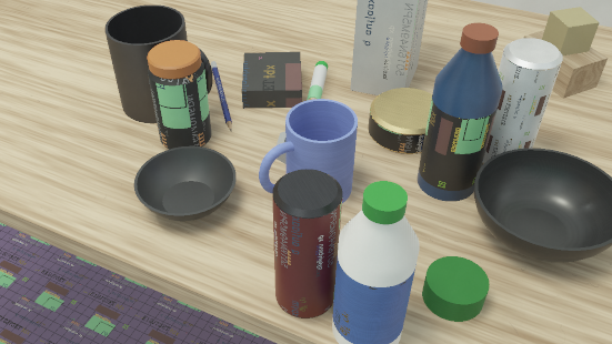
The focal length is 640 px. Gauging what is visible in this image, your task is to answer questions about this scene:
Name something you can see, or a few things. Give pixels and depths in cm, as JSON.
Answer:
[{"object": "cap", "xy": [455, 289], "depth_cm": 55.3}, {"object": "can", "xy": [523, 93], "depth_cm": 63.2}, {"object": "box", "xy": [271, 80], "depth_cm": 78.0}]

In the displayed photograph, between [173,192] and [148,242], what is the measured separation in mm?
69

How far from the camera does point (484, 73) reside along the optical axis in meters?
0.579

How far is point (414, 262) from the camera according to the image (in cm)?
46.8

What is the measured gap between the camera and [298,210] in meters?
0.468

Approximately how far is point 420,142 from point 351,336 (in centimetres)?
26.7

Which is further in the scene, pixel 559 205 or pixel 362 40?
pixel 362 40

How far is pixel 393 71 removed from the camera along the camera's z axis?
77.3 cm

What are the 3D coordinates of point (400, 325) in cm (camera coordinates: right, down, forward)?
(7.5, 12.4, 51.7)

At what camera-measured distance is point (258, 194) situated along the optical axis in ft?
2.199

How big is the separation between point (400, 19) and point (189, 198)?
1.005 ft

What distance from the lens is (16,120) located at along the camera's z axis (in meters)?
0.761

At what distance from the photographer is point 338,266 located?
1.597 ft

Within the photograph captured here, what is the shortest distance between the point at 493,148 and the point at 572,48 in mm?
200

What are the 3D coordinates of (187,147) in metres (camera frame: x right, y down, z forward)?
(-0.127, -0.027, 0.677)

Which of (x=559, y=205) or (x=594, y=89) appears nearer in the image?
(x=559, y=205)

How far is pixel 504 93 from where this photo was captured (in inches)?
25.33
